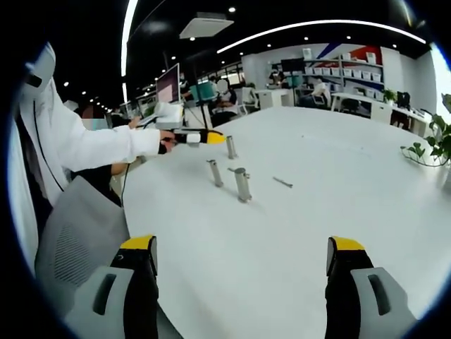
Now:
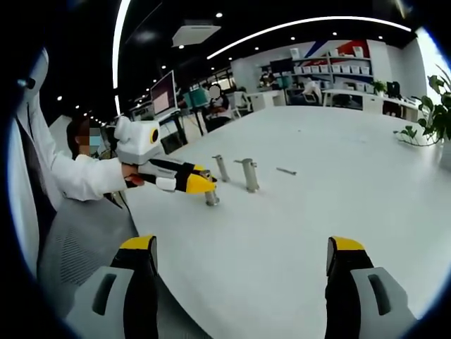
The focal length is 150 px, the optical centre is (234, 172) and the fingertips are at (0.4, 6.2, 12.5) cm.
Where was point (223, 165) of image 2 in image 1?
[216, 170]
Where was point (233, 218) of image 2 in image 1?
[226, 226]
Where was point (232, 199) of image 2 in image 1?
[224, 207]
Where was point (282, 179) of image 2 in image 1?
[276, 190]
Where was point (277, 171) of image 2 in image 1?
[273, 181]
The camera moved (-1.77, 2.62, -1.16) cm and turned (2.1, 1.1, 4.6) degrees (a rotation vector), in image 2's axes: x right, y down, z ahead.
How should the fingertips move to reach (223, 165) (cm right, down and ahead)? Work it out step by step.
Match in image 1: (216, 170)
Lens distortion: small
With the camera's turn undone = (216, 170) rotated by (-2.1, -1.1, -4.6) degrees = (213, 177)
Disparity in y = 177 − 165 = 12 px
Pixels from centre = 177 − 172 = 5 px
Depth = (focal length × move down − pixels from centre × move ahead) / disparity = (150 × 2.62 − 5 × (-1.16)) / 12 = (393 − (-5.8)) / 12 = 398.8 / 12 = 33.2 cm
Right of the camera ≈ -2.6 cm
Down from the camera ≈ -1.6 cm
Offset = (right, down, depth) − fingertips = (-2.6, -1.6, 33.2) − (0.4, 6.2, 12.5) = (-3.0, -7.8, 20.7) cm
Would closing now pinch that exact spot? no
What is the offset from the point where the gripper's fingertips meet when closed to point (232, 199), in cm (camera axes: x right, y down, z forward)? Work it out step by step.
Match in image 1: (224, 207)
Lens distortion: small
With the camera's turn undone = (224, 207) rotated by (-2.1, -1.1, -4.6) degrees = (224, 214)
Disparity in y = 214 − 199 = 15 px
Pixels from centre = 214 − 172 = 42 px
Depth = (focal length × move down − pixels from centre × move ahead) / disparity = (150 × 2.62 − 42 × (-1.16)) / 15 = (393 − (-48.72)) / 15 = 441.72 / 15 = 29.4 cm
Right of the camera = (x − centre x) × depth / focal length = (232 − 234) × 29.4 / 150 = -0.4 cm
Down from the camera = (y − centre y) × depth / focal length = (199 − 172) × 29.4 / 150 = 5.3 cm
Offset = (right, down, depth) − fingertips = (-0.4, 5.3, 29.4) − (0.4, 6.2, 12.5) = (-0.8, -0.9, 16.9) cm
Would closing now pinch that exact spot? no
